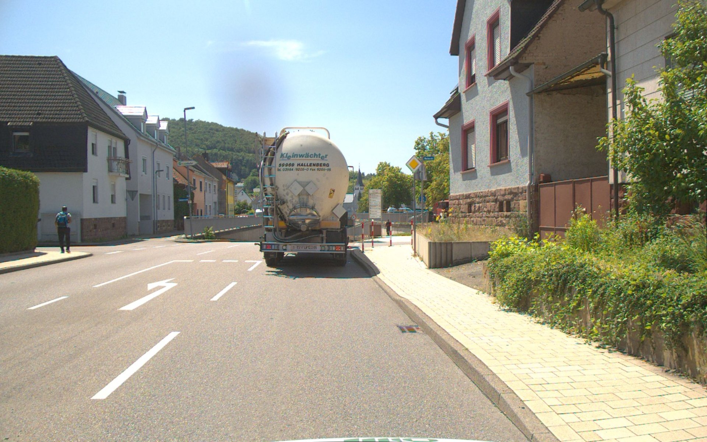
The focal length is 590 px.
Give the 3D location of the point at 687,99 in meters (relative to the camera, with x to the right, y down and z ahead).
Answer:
(4.48, -1.54, 8.12)

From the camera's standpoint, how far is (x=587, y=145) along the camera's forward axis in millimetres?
15481

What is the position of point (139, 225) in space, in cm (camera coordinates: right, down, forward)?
(-1756, 62, 4749)

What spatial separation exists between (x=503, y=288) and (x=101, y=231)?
34.9 meters

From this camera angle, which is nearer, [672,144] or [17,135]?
[672,144]

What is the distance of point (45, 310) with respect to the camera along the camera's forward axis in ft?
31.4

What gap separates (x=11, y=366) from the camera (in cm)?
609

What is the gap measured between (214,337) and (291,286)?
5.51 metres

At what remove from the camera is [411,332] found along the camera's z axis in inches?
317

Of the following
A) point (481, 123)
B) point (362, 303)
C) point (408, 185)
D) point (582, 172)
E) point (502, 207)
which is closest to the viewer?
point (362, 303)

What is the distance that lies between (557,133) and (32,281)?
1352 cm

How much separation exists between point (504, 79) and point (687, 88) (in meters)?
10.5

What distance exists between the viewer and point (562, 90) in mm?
15773

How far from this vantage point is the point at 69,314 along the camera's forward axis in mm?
9326

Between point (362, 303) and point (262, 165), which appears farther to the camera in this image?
point (262, 165)

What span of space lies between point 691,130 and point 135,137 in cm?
4605

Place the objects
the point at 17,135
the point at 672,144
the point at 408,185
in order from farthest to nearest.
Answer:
the point at 408,185 > the point at 17,135 > the point at 672,144

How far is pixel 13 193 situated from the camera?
62.9 ft

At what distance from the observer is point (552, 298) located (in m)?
7.61

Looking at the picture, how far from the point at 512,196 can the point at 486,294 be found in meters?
7.58

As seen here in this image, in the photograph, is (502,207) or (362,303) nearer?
(362,303)

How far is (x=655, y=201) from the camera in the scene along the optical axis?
26.1 ft

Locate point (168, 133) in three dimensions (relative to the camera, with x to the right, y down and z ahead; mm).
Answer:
(-18876, -7882, 58975)
